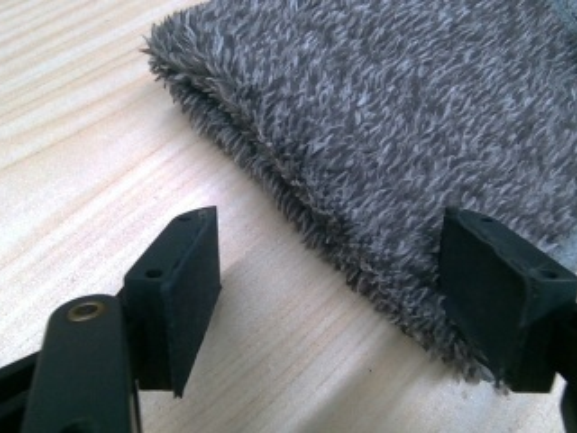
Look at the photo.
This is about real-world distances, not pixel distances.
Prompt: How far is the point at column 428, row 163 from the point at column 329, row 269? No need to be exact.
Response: 40 mm

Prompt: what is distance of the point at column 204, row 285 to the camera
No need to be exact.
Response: 83 mm

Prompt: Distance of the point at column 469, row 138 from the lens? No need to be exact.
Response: 108 mm

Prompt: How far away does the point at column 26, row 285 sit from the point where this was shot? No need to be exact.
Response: 108 mm

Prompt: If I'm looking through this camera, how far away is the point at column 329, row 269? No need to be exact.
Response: 114 mm

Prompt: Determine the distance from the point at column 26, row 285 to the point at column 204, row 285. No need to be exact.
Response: 60 mm

